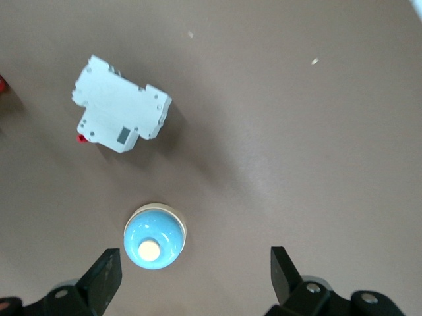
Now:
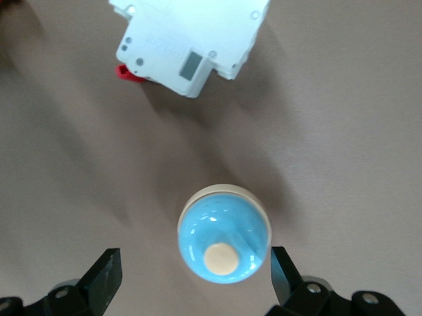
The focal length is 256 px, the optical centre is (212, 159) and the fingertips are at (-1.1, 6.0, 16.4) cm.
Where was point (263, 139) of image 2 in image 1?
[178, 174]
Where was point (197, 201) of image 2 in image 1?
[136, 216]
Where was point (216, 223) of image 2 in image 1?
[147, 228]
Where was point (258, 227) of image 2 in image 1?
[175, 230]
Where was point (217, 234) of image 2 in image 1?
[147, 236]
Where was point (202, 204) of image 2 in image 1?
[138, 217]
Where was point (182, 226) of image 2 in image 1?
[126, 232]
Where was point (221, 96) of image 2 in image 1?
[147, 148]
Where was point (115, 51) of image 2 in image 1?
[76, 127]
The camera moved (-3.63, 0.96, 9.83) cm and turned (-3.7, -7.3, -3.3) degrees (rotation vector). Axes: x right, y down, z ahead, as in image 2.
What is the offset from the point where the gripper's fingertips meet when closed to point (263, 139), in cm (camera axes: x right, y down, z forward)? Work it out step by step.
Match in image 1: (178, 174)
Lens distortion: small
Without the rotation = (178, 174) rotated by (3.7, 7.3, 3.3) degrees = (211, 156)
Disparity in x = 211 - 263 = -52 px
Pixels from centre = 211 - 212 = -1 px
Depth = (focal length * move right - pixels from centre * move ahead) / disparity = (256 * (-3.63) - (-1) * 9.83) / (-52) = (-929.28 - (-9.83)) / (-52) = -919.45 / (-52) = 17.7 cm
Right of the camera = (x - centre x) * depth / focal length = (263 - 212) * 17.7 / 256 = 3.5 cm
Down from the camera = (y - centre y) * depth / focal length = (139 - 159) * 17.7 / 256 = -1.4 cm
Offset = (right, down, depth) - fingertips = (3.5, -1.4, 17.7) - (-1.1, 6.0, 16.4) = (4.6, -7.4, 1.3) cm
Would the fingertips close on that exact spot? no
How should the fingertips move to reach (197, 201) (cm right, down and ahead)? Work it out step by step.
Match in image 1: (136, 216)
Lens distortion: small
Without the rotation = (136, 216) rotated by (3.7, 7.3, 3.3) degrees = (168, 194)
Disparity in x = 168 - 197 = -29 px
Pixels from centre = 168 - 212 = -44 px
Depth = (focal length * move right - pixels from centre * move ahead) / disparity = (256 * (-3.63) - (-44) * 9.83) / (-29) = (-929.28 - (-432.52)) / (-29) = -496.76 / (-29) = 17.1 cm
Right of the camera = (x - centre x) * depth / focal length = (197 - 212) * 17.1 / 256 = -1.0 cm
Down from the camera = (y - centre y) * depth / focal length = (201 - 159) * 17.1 / 256 = 2.8 cm
Offset = (right, down, depth) - fingertips = (-1.0, 2.8, 17.1) - (-1.1, 6.0, 16.4) = (0.1, -3.2, 0.7) cm
Would the fingertips close on that exact spot? no
